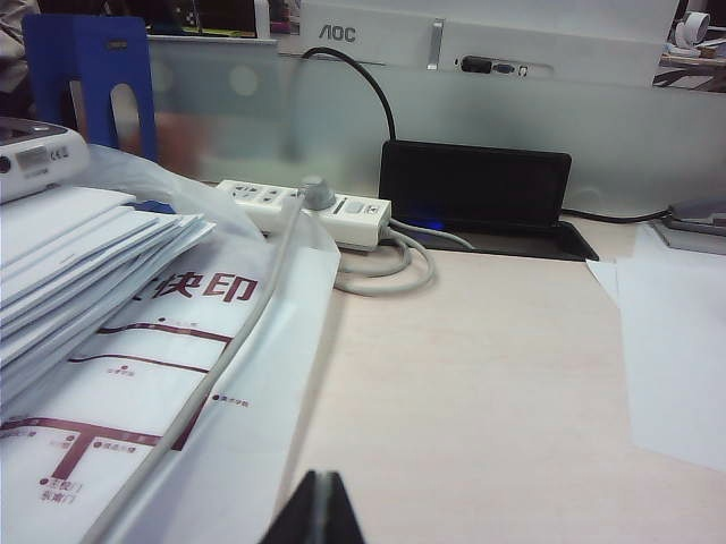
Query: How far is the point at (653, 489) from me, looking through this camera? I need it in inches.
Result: 11.6 in
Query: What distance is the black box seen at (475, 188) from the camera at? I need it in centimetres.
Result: 63.0 cm
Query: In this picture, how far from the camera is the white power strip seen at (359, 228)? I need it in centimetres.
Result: 50.7 cm
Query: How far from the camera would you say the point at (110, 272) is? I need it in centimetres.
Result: 33.2 cm
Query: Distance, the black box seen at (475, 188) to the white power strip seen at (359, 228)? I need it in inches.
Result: 7.7 in
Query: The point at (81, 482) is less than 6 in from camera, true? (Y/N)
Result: N
